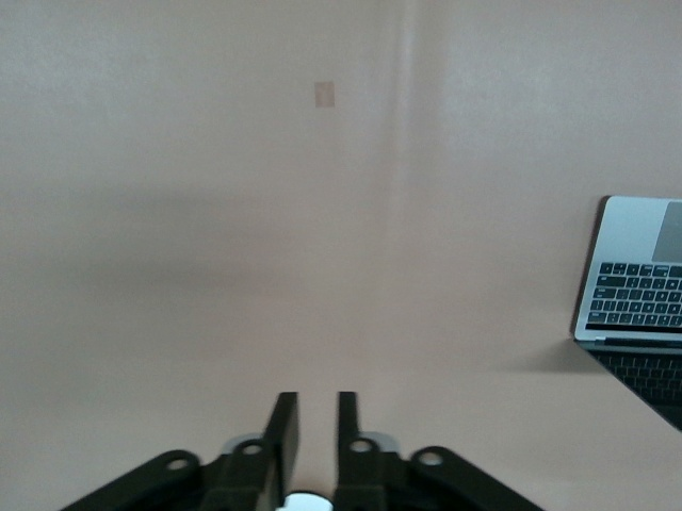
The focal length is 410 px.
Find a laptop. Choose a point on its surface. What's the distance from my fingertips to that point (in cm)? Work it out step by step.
Where the fingertips would meet: at (318, 416), depth ≈ 16.4 cm
Laptop: at (629, 313), depth ≈ 59.1 cm
Forward = object depth - fingertip depth = 59.1 - 16.4 = 42.7 cm
Right of the fingertips ≈ 42.2 cm
Down from the fingertips ≈ 1.5 cm
Straight-line distance = sqrt(forward^2 + right^2 + down^2) = sqrt(42.7^2 + 42.2^2 + 1.5^2) = 60.1 cm
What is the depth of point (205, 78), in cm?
48.4
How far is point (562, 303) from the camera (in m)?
0.586
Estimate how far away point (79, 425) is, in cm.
62.0
